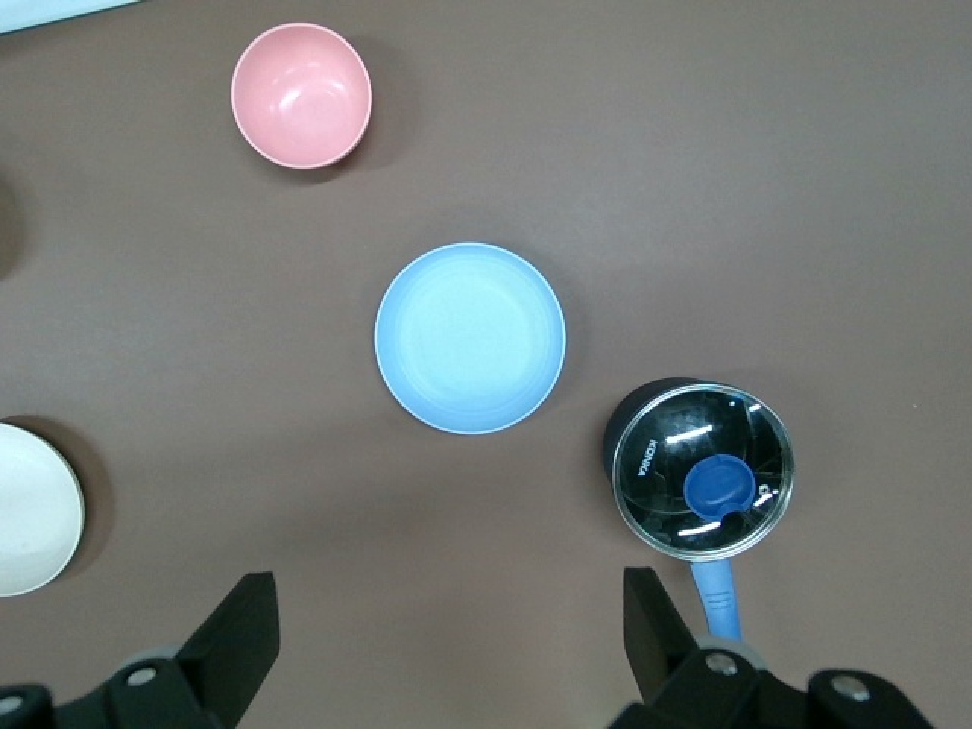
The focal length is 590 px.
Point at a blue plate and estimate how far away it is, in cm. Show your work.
Position in the image: (470, 337)
Opposite edges: (374, 339), (567, 339)
Size in the image = 567 − 374 = 193 px
Real size ≈ 20.2 cm
Distance = focal length × real size / size in the image = 590 × 20.2 / 193 = 61.8 cm
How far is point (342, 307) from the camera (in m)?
0.64
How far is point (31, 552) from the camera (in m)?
0.65
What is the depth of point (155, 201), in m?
0.63
